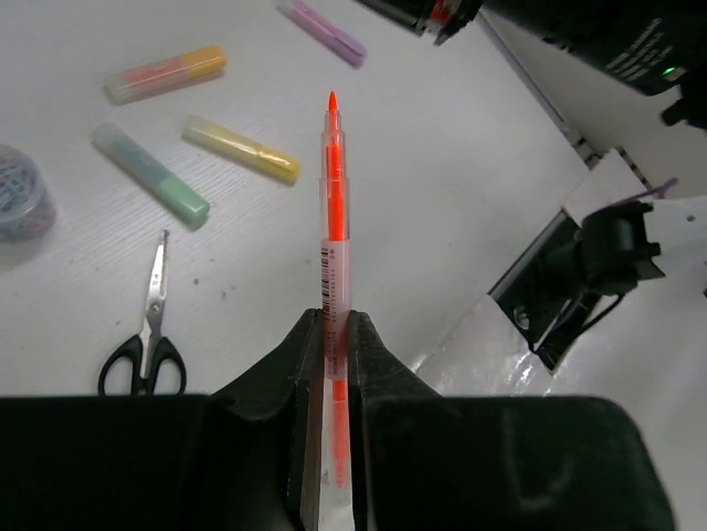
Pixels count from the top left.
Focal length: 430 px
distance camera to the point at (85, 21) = 40.7 cm
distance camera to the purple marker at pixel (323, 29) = 50.8 cm
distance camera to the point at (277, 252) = 42.4 cm
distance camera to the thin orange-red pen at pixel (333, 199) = 13.3 cm
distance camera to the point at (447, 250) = 51.0 cm
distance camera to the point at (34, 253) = 34.1 cm
